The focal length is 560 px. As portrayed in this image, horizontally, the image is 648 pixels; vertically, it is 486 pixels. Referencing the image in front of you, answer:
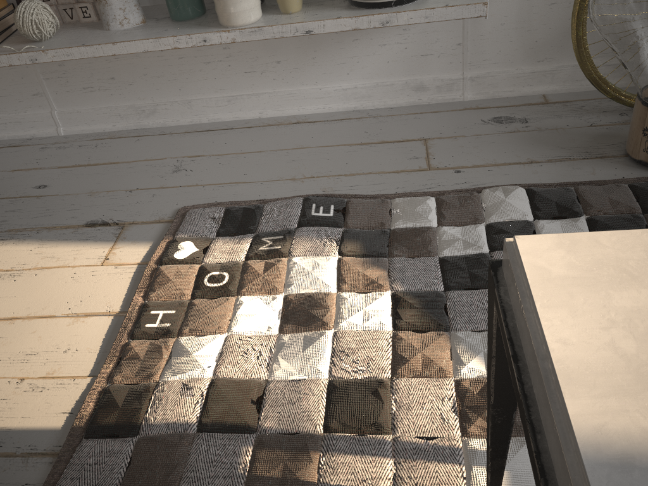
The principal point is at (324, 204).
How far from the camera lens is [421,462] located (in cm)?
82

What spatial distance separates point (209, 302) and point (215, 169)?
0.57 metres

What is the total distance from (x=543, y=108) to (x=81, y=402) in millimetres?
1419

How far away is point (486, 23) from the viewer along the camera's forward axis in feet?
5.35

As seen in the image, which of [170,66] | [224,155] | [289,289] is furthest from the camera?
[170,66]

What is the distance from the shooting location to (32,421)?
1.00 meters

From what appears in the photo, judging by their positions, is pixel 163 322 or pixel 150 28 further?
pixel 150 28

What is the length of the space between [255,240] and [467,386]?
1.93 feet

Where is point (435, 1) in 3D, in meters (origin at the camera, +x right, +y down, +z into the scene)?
(0.27, -0.49, 1.36)

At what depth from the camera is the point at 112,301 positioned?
4.03 feet

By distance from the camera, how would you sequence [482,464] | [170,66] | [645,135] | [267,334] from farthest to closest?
[170,66], [645,135], [267,334], [482,464]

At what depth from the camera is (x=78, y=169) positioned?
5.69 feet

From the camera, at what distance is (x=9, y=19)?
1.62 meters

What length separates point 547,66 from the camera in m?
1.70

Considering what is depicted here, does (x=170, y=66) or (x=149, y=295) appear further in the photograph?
(x=170, y=66)

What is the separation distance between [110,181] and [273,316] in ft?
2.65

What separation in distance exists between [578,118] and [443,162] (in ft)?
1.42

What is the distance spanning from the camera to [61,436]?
0.97 m

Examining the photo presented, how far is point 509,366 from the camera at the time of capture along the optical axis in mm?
440

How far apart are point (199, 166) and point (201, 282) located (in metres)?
0.54

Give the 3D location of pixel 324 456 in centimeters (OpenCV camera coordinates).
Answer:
(0, 38, 85)

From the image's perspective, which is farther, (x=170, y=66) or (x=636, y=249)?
(x=170, y=66)

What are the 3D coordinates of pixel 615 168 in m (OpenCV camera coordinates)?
(0.72, -0.09, 1.38)
